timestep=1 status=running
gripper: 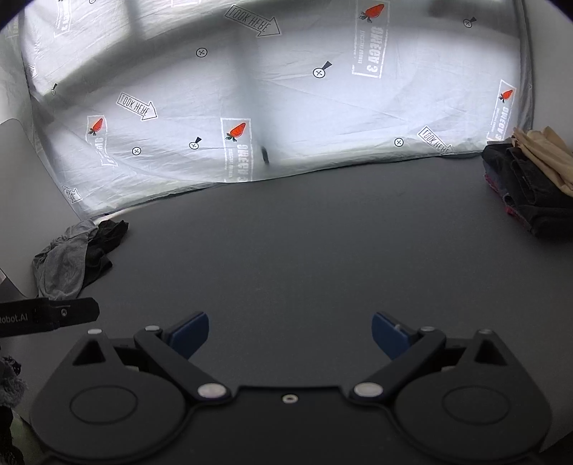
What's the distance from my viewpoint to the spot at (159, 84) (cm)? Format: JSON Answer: {"result_cm": 53.9}
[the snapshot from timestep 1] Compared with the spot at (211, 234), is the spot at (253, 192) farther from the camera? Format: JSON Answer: {"result": true}
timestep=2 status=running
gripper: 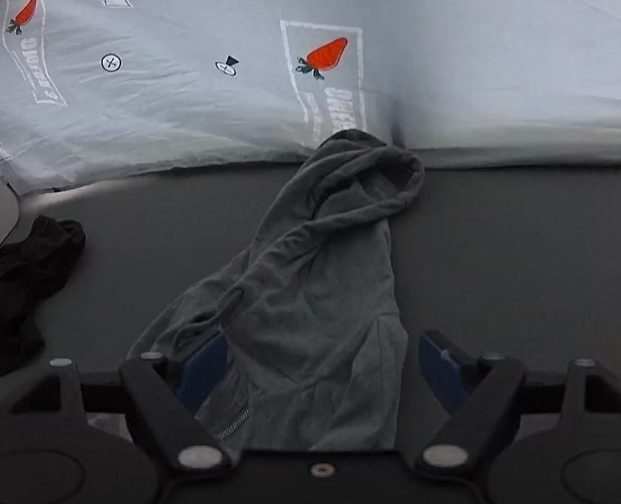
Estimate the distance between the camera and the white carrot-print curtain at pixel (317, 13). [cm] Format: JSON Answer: {"result_cm": 34.2}
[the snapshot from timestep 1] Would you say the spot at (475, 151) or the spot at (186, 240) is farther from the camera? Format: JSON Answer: {"result": "spot at (475, 151)"}
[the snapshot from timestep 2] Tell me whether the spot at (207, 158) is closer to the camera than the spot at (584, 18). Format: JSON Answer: {"result": false}
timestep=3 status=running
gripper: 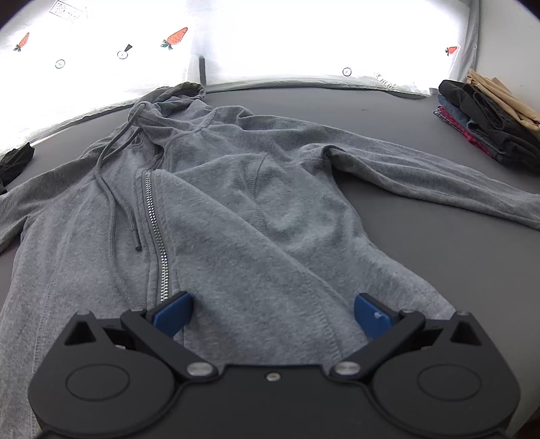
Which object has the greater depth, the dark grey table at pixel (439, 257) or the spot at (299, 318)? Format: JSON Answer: {"result": "dark grey table at pixel (439, 257)"}
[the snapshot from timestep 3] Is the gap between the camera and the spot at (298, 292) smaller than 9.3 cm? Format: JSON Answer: {"result": false}
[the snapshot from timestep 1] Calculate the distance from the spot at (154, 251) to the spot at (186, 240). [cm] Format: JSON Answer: {"result_cm": 8.4}
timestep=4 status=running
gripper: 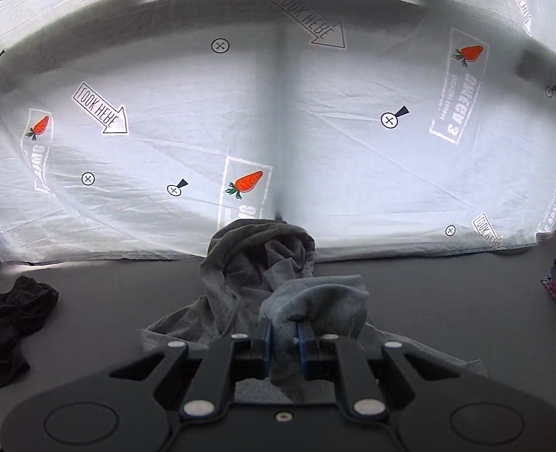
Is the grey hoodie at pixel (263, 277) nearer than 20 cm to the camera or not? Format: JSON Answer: {"result": false}
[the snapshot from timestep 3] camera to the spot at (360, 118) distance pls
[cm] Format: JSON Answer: {"result_cm": 40.0}
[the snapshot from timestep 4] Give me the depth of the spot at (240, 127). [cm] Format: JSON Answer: {"result_cm": 44.6}
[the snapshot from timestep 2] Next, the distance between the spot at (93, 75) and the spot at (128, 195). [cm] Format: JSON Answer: {"result_cm": 20.0}
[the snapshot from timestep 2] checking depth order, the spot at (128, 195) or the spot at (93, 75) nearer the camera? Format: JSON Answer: {"result": "spot at (93, 75)"}
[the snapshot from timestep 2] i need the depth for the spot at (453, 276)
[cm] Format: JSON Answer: {"result_cm": 35.9}
